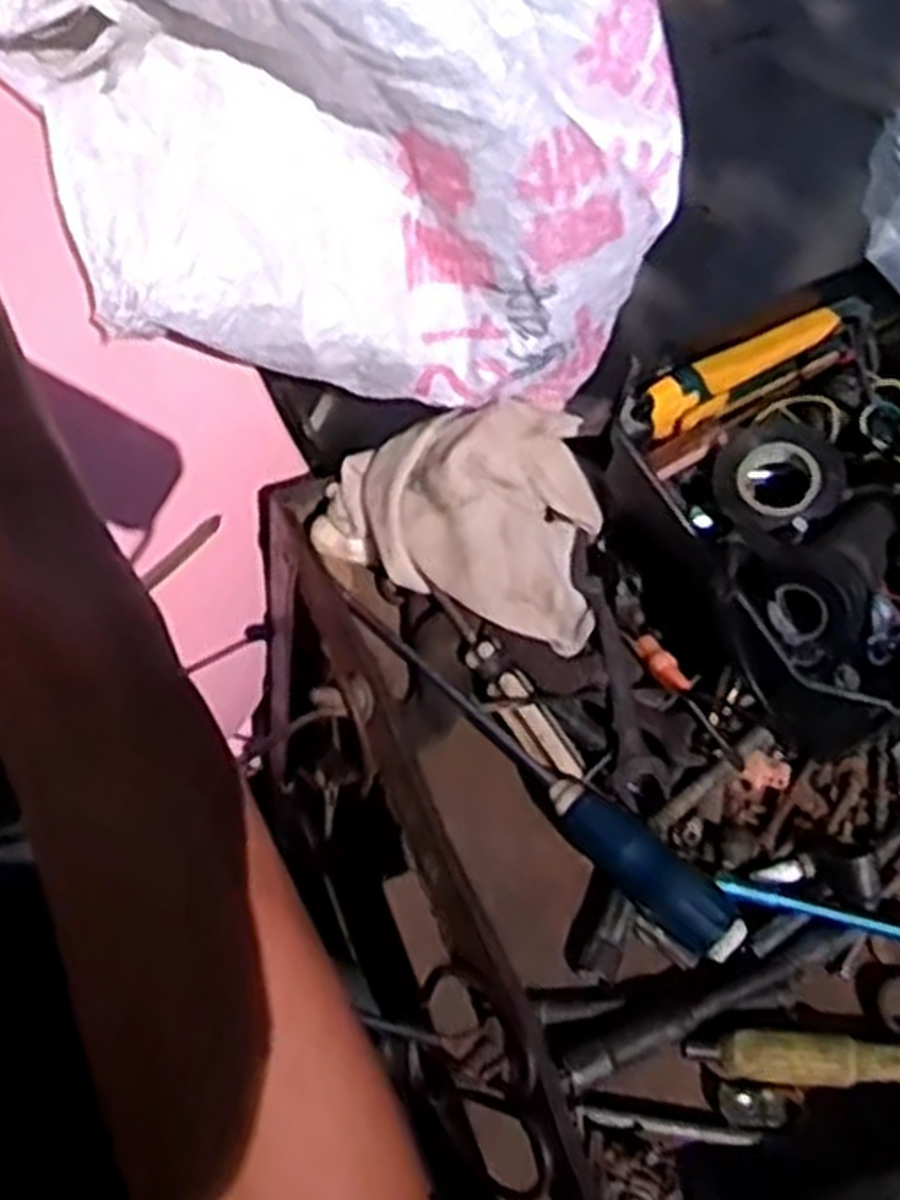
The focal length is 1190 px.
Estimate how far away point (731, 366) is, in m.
0.620
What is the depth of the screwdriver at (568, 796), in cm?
56.0
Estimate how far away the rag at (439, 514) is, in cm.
60.1
